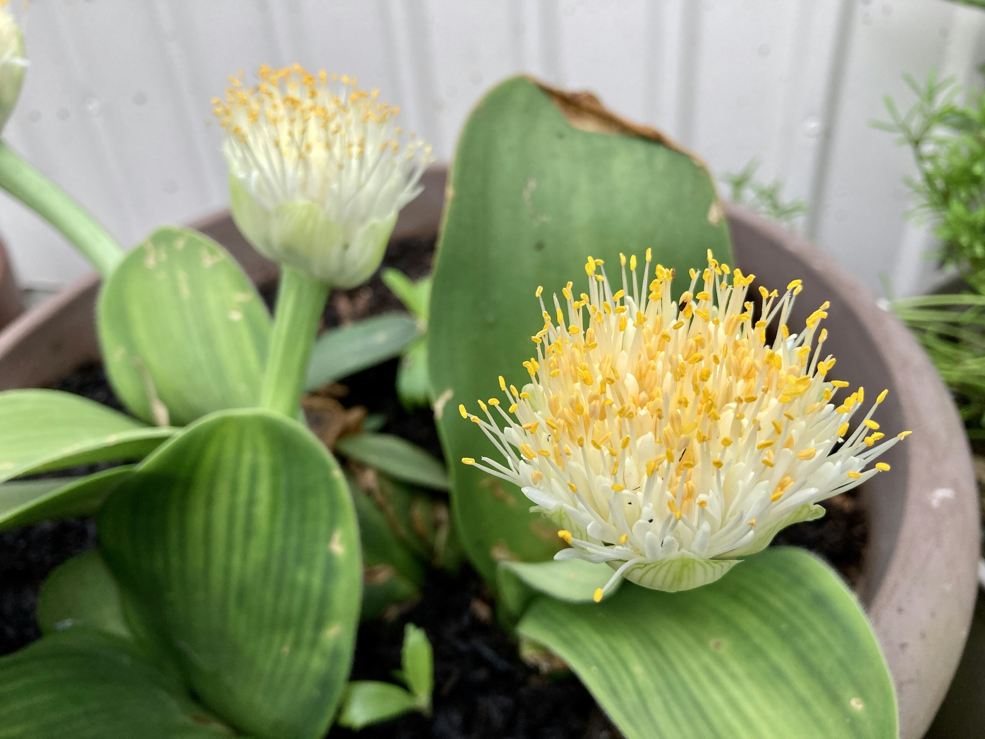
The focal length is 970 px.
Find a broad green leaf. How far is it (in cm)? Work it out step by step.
Location: (542, 242)
Edge pixels: (471, 558), (597, 108)
Size in the image = √((597 - 471)² + (558 - 108)²) = 467 px
True size ≈ 10.3 cm
Depth = focal length × true size / size in the image = 970 × 10.3 / 467 = 21.4 cm
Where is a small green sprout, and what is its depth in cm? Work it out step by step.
Location: (390, 695)
Edge pixels: (346, 727), (432, 652)
Size in the image = √((432 - 346)² + (727 - 652)²) = 114 px
True size ≈ 2.6 cm
Depth = focal length × true size / size in the image = 970 × 2.6 / 114 = 22.1 cm
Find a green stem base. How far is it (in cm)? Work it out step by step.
Location: (292, 340)
Edge pixels: (278, 411), (303, 273)
Size in the image = √((303 - 278)² + (411 - 273)²) = 140 px
True size ≈ 3.2 cm
Depth = focal length × true size / size in the image = 970 × 3.2 / 140 = 22.2 cm
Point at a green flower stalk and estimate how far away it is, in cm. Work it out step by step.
Location: (313, 197)
Edge pixels: (293, 413), (322, 70)
Size in the image = √((322 - 293)² + (413 - 70)²) = 344 px
True size ≈ 7.6 cm
Depth = focal length × true size / size in the image = 970 × 7.6 / 344 = 21.4 cm
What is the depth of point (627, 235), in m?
0.21
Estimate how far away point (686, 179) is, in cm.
21.0
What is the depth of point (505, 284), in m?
0.21
